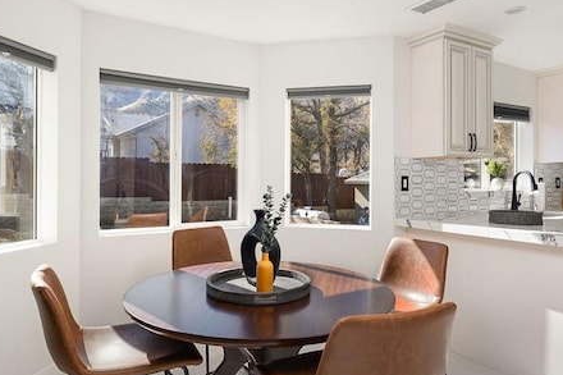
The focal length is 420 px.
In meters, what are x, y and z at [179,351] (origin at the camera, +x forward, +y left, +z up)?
(1.82, 0.44, -0.70)

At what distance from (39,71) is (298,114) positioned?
202 centimetres

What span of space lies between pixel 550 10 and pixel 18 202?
3.79 m

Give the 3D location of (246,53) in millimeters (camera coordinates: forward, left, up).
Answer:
(3613, 308, 1168)

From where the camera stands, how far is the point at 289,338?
1.43 metres

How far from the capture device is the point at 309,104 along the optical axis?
3.68m

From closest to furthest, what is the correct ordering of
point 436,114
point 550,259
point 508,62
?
1. point 550,259
2. point 436,114
3. point 508,62

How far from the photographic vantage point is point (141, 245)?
3.17 metres

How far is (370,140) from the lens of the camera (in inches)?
141

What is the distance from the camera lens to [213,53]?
136 inches

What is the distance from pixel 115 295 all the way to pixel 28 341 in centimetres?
65

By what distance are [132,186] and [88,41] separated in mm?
1098

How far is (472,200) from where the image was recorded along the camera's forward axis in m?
4.06

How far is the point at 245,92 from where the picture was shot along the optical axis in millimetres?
3626

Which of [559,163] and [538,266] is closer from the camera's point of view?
[538,266]

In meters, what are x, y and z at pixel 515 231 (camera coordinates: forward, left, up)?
(2.70, -1.46, -0.27)

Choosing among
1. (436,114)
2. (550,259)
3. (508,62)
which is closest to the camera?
(550,259)

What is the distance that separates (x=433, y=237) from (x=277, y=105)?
168 cm

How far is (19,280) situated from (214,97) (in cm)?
201

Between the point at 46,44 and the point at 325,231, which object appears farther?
the point at 325,231

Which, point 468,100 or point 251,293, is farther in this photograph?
point 468,100

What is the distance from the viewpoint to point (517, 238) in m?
2.66

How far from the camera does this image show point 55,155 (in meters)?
2.72
